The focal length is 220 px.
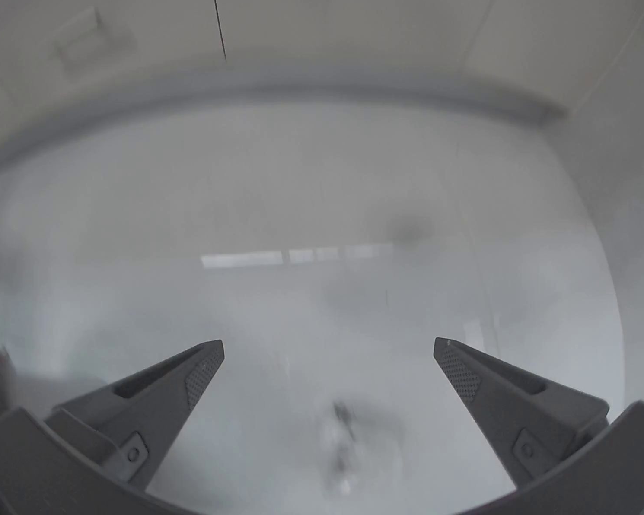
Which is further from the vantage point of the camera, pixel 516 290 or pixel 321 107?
pixel 321 107

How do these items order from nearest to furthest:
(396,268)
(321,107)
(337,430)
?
(337,430)
(396,268)
(321,107)

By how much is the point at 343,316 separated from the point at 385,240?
10.4cm

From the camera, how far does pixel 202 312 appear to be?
220 millimetres

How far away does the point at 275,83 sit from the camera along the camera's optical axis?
344mm

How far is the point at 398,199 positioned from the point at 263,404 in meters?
0.288

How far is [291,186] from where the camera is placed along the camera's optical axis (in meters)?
0.276

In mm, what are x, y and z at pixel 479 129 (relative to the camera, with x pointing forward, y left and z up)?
(364, -334, 259)

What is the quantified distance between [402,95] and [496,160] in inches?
8.96

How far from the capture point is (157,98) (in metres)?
0.314

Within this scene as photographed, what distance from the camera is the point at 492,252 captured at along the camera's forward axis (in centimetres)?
27.6

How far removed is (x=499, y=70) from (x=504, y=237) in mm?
323

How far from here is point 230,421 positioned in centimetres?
19.1

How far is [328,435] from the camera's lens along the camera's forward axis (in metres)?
0.197

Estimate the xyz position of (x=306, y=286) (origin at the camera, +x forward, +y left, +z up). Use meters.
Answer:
(0.240, 0.016, -0.031)

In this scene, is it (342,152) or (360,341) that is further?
(342,152)

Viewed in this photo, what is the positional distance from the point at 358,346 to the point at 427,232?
0.541 feet

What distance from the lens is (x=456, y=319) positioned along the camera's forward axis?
244 mm

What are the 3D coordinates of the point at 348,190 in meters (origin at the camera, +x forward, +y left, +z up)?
(0.281, -0.035, 0.086)

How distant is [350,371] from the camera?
0.717 feet

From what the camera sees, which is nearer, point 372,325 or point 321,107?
point 372,325

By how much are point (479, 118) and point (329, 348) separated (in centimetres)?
55.1

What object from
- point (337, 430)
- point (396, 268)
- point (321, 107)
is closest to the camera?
point (337, 430)
